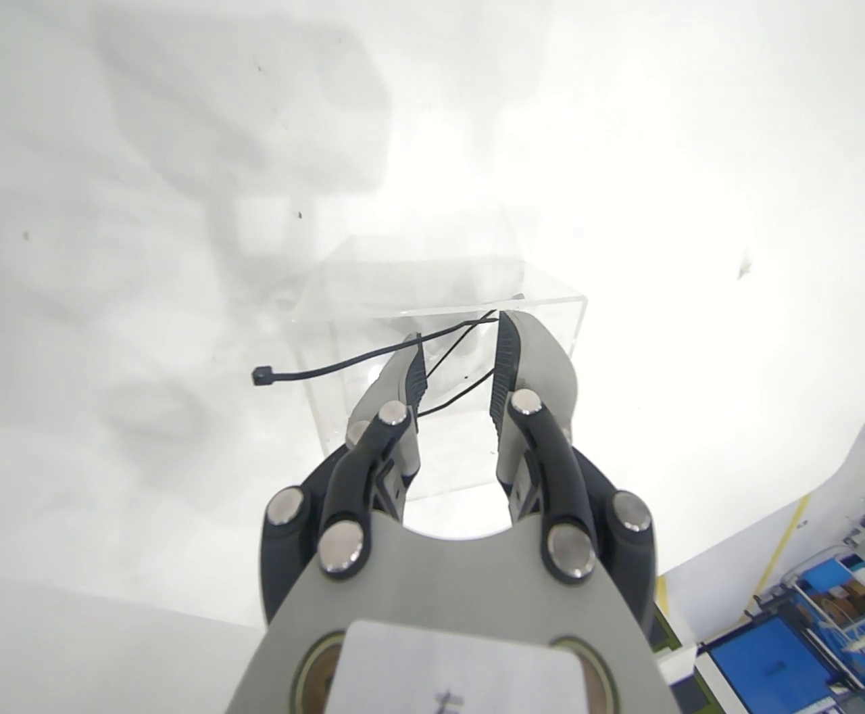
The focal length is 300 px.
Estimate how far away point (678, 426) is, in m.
0.244
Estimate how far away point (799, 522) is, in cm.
286.1
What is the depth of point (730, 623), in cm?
424.3
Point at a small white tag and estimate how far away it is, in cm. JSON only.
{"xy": [392, 668], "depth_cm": 4.6}
